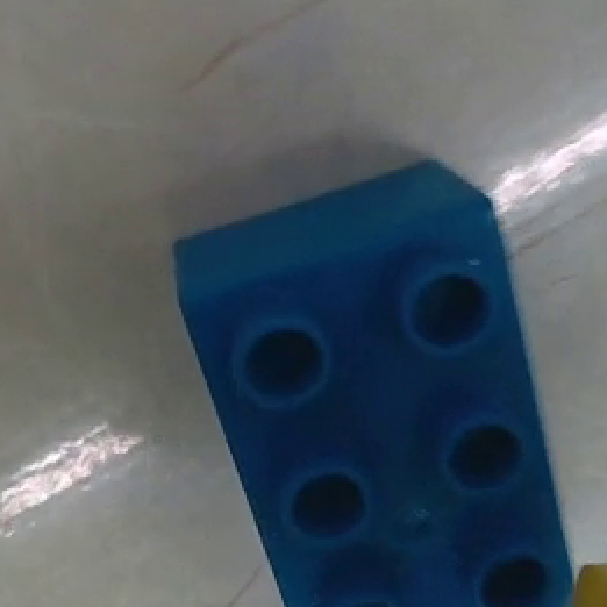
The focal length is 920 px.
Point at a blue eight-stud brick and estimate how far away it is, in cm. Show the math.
Pixel: (391, 454)
Endpoints: (254, 517), (540, 426)
Size in the image = √((540 − 254)² + (517 − 426)²) = 300 px
True size ≈ 3.0 cm
Distance = focal length × true size ÷ size in the image = 920 × 3.0 ÷ 300 = 9.2 cm
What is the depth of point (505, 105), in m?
0.101
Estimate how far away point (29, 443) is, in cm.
11.0
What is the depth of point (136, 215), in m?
0.102
